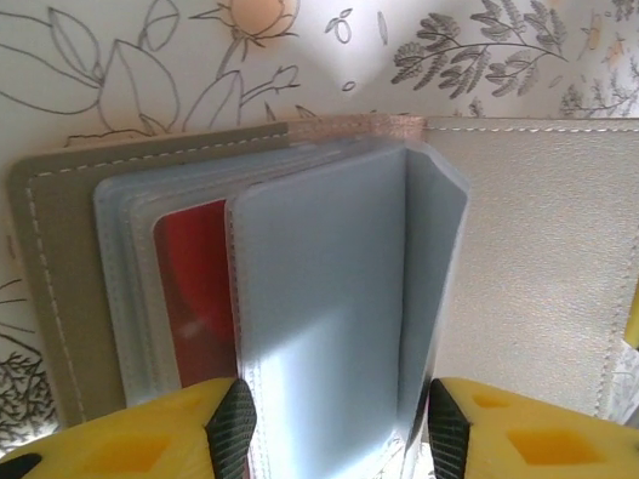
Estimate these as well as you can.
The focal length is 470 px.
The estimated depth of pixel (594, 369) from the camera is 13.0 cm.
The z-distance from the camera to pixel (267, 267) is 8.9 cm.
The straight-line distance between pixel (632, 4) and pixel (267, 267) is 24.7 cm.
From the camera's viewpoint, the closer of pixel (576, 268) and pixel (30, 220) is pixel (30, 220).
